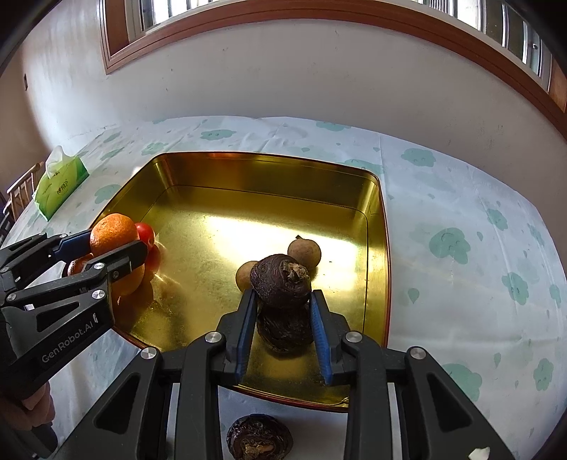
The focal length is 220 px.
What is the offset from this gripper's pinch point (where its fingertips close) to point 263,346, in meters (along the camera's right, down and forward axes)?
(-0.014, 0.034, 0.004)

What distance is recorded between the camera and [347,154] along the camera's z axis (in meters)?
0.284

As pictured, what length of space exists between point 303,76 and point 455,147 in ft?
1.295

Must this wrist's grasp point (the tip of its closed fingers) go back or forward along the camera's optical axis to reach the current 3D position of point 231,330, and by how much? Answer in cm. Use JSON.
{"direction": "back", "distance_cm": 4.9}

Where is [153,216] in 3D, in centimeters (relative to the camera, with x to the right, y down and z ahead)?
(-14.5, -2.7, 21.4)

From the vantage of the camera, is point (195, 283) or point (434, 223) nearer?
point (195, 283)

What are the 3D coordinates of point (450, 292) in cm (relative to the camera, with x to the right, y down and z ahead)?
(15.0, 4.6, 14.9)

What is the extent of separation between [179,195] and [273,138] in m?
0.170

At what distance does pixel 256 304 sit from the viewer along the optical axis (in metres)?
0.111

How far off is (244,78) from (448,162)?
483 mm

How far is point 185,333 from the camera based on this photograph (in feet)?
0.452

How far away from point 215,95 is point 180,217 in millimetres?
459

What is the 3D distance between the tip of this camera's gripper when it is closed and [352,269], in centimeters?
6.9

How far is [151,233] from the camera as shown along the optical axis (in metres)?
0.175

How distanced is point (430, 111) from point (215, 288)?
52.6cm

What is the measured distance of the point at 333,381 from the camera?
63mm

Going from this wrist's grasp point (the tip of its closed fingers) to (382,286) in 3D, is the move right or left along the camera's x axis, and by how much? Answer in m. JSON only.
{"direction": "right", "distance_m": 0.057}

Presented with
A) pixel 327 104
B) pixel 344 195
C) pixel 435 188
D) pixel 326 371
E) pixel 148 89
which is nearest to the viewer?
pixel 326 371

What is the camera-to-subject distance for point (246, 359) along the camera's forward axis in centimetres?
7.5

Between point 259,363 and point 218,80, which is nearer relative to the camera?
point 259,363

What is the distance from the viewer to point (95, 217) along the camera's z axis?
220 millimetres

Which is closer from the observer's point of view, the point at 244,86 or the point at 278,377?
the point at 278,377

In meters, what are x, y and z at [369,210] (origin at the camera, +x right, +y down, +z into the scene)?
(0.080, -0.028, 0.188)

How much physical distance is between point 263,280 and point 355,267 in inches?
3.59

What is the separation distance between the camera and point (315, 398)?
11.0cm

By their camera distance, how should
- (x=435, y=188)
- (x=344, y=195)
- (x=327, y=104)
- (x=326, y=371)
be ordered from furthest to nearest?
1. (x=327, y=104)
2. (x=435, y=188)
3. (x=344, y=195)
4. (x=326, y=371)

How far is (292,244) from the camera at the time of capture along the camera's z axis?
16.1 cm
